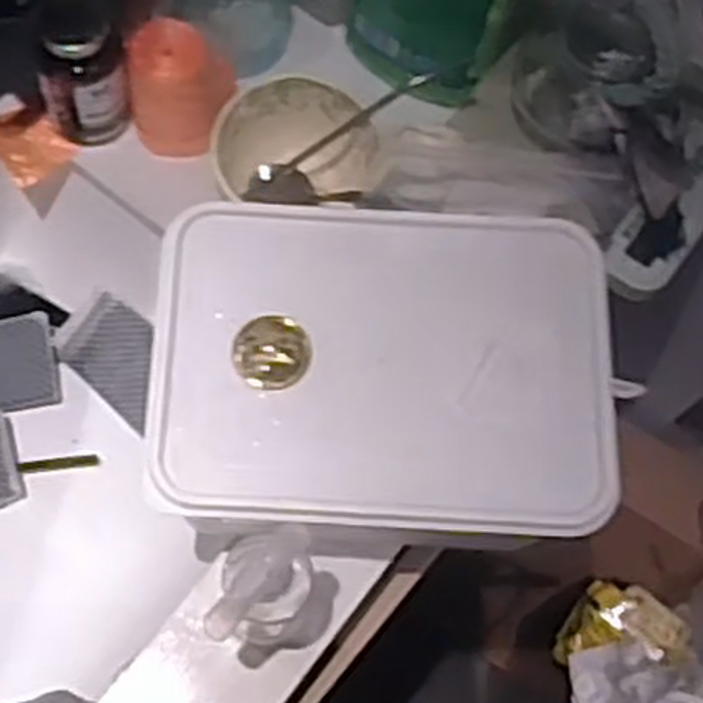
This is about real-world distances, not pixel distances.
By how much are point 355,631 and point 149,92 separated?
1.287 feet

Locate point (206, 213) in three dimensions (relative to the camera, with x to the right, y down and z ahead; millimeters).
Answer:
(-86, -82, 634)

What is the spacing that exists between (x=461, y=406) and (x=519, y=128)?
10.00 inches

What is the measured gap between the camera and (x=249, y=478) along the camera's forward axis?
0.592 metres

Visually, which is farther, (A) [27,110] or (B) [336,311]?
(A) [27,110]

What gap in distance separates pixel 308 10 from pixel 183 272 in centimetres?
30.8

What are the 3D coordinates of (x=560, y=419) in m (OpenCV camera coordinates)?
(0.113, 0.037, 0.605)

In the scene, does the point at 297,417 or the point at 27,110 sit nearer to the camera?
the point at 297,417

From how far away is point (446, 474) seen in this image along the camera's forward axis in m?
0.604

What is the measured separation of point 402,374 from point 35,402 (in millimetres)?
355

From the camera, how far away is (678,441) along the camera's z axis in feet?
3.989

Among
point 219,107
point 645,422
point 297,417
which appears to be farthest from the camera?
point 645,422

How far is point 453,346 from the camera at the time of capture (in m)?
0.619

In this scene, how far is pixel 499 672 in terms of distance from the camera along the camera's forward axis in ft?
4.556

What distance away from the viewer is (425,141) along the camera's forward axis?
670 millimetres

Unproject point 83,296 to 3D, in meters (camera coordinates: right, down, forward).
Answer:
(-0.216, -0.045, 0.854)

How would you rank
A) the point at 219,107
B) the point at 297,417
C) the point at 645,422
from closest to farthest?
the point at 297,417, the point at 219,107, the point at 645,422

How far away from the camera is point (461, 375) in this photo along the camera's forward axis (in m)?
0.614

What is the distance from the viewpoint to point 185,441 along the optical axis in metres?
0.585

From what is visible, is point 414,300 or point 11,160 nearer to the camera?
point 414,300

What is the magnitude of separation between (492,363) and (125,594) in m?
0.333

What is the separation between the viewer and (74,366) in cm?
84.3

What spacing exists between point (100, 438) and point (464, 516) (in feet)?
1.124
